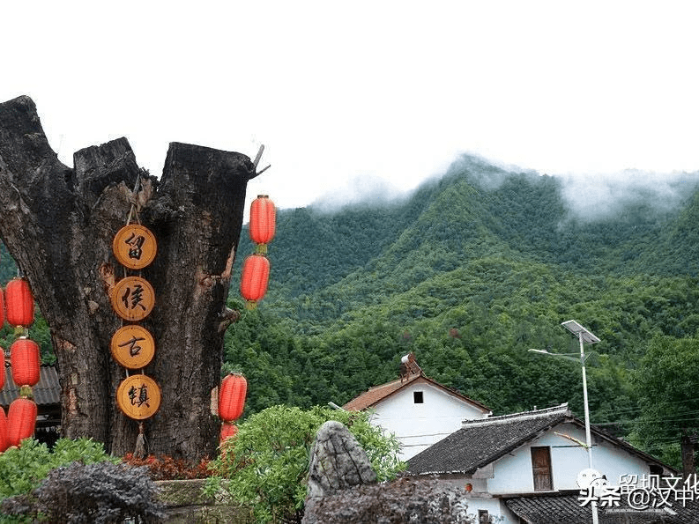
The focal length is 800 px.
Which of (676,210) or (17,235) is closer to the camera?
(17,235)

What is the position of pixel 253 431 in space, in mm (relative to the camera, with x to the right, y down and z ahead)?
(-789, 1390, 6591)

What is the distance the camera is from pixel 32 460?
6.53 meters

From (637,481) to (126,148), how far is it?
480 inches

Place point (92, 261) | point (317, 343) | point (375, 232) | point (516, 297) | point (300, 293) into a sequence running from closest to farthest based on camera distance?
point (92, 261)
point (317, 343)
point (516, 297)
point (300, 293)
point (375, 232)

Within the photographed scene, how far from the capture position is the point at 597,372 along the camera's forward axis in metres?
29.2

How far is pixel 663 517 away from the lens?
1614cm

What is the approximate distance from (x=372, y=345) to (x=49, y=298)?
77.9ft

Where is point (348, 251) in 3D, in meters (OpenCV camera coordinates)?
(-0.06, -0.71, 53.79)

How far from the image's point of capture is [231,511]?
7445mm

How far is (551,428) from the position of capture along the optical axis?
17034mm

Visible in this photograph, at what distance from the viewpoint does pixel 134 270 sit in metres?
9.32

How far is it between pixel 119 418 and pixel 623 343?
88.5 feet

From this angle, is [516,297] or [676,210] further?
[676,210]

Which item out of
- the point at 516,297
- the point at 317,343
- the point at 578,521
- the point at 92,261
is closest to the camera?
the point at 92,261

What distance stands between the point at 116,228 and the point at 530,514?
35.1ft

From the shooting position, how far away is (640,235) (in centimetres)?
5015

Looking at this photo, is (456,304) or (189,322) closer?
(189,322)

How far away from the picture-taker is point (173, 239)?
954 centimetres

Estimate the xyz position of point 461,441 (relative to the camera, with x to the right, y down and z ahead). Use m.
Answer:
(2.76, 4.44, 19.89)

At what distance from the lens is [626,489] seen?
14.0m

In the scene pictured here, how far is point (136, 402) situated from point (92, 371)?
0.64 m

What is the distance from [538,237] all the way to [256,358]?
99.3ft
